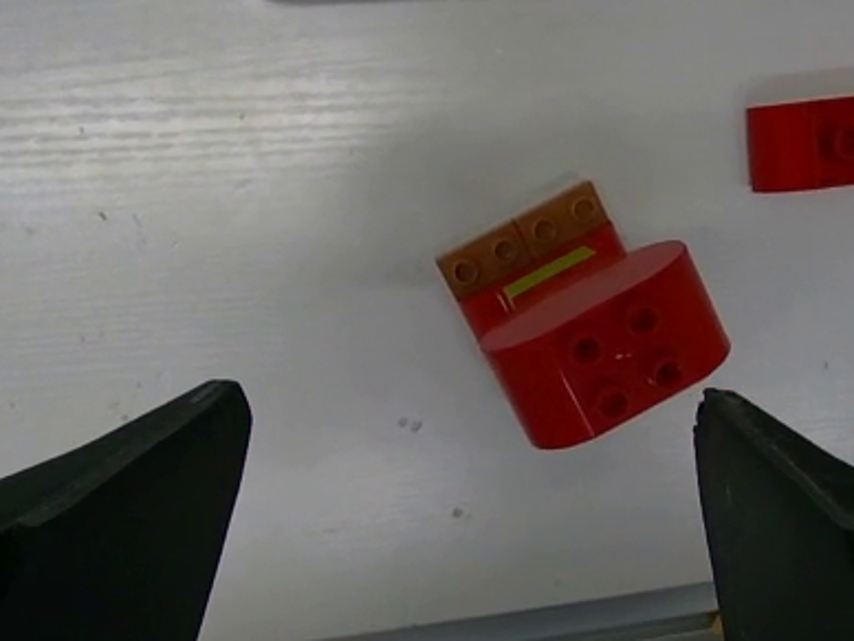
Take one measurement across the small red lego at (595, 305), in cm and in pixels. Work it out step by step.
True size ≈ 6.0 cm
Edges: (488, 362), (689, 256)
Size in pixels = √((689 − 488)² + (362 − 256)²) = 227 px
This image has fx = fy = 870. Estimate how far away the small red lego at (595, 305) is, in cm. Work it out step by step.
Distance from the camera = focal length × true size / size in pixels = 870 × 6.0 / 227 = 23.0 cm
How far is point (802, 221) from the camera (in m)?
0.334
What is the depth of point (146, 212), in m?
0.301
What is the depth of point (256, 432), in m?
0.320
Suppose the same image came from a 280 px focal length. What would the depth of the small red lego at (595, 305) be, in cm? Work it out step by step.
Distance from the camera = focal length × true size / size in pixels = 280 × 6.0 / 227 = 7.4 cm
